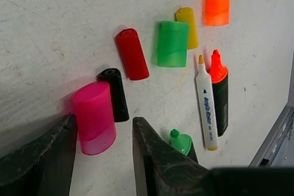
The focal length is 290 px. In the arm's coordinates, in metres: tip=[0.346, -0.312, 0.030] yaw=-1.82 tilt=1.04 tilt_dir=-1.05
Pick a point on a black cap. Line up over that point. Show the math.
Black cap: pixel (115, 93)
Spot straight below the gripper: (103, 122)
Error right in the image ≈ 0.017 m
Error up in the image ≈ 0.011 m
Image right, in the arm's axes = (cos(yaw), sin(yaw)) = (cos(-1.82), sin(-1.82)) = (-0.247, -0.969)
Image up, in the arm's axes = (-sin(yaw), cos(yaw)) = (0.969, -0.247)
Move = error right × image right + error up × image up = 0.017 × (-0.247, -0.969) + 0.011 × (0.969, -0.247) = (0.006, -0.019) m
Goal = tip + move = (0.346, -0.312) + (0.006, -0.019) = (0.352, -0.331) m
Length of the move = √(0.006² + (-0.019)²) = 0.01992 m
Lined up before moving (within 0.02 m)? 0.01992 < 0.02, so yes
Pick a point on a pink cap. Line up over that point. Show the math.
Pink cap: pixel (94, 117)
Spot straight below the gripper: (103, 122)
Error right in the image ≈ -0.006 m
Error up in the image ≈ 0.005 m
Image right, in the arm's axes = (cos(yaw), sin(yaw)) = (cos(-1.82), sin(-1.82)) = (-0.247, -0.969)
Image up, in the arm's axes = (-sin(yaw), cos(yaw)) = (0.969, -0.247)
Move = error right × image right + error up × image up = -0.006 × (-0.247, -0.969) + 0.005 × (0.969, -0.247) = (0.006, 0.005) m
Goal = tip + move = (0.346, -0.312) + (0.006, 0.005) = (0.352, -0.307) m
Length of the move = √(0.006² + 0.005²) = 0.008 m
Lined up before moving (within 0.02 m)? 0.008 < 0.02, so yes
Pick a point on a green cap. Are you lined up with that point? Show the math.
Green cap: pixel (172, 43)
Spot straight below the gripper: (103, 122)
Error right in the image ≈ 0.069 m
Error up in the image ≈ 0.036 m
Image right, in the arm's axes = (cos(yaw), sin(yaw)) = (cos(-1.82), sin(-1.82)) = (-0.247, -0.969)
Image up, in the arm's axes = (-sin(yaw), cos(yaw)) = (0.969, -0.247)
Move = error right × image right + error up × image up = 0.069 × (-0.247, -0.969) + 0.036 × (0.969, -0.247) = (0.018, -0.076) m
Goal = tip + move = (0.346, -0.312) + (0.018, -0.076) = (0.364, -0.388) m
Length of the move = √(0.018² + (-0.076)²) = 0.078 m
Lined up (within 0.02 m)? 0.078 ≥ 0.02, so no
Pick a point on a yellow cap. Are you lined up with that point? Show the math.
Yellow cap: pixel (192, 38)
Spot straight below the gripper: (103, 122)
Error right in the image ≈ 0.101 m
Error up in the image ≈ 0.038 m
Image right, in the arm's axes = (cos(yaw), sin(yaw)) = (cos(-1.82), sin(-1.82)) = (-0.247, -0.969)
Image up, in the arm's axes = (-sin(yaw), cos(yaw)) = (0.969, -0.247)
Move = error right × image right + error up × image up = 0.101 × (-0.247, -0.969) + 0.038 × (0.969, -0.247) = (0.012, -0.107) m
Goal = tip + move = (0.346, -0.312) + (0.012, -0.107) = (0.358, -0.419) m
Length of the move = √(0.012² + (-0.107)²) = 0.108 m
Lined up (within 0.02 m)? 0.108 ≥ 0.02, so no
